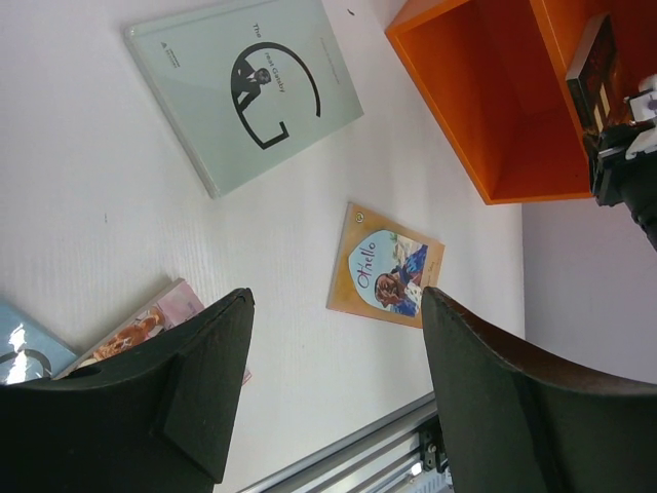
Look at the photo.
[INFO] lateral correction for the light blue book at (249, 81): Left by 83 mm.
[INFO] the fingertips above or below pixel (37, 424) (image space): Above.
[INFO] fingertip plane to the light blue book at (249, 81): 282 mm.
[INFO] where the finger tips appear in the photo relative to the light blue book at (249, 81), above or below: Below.
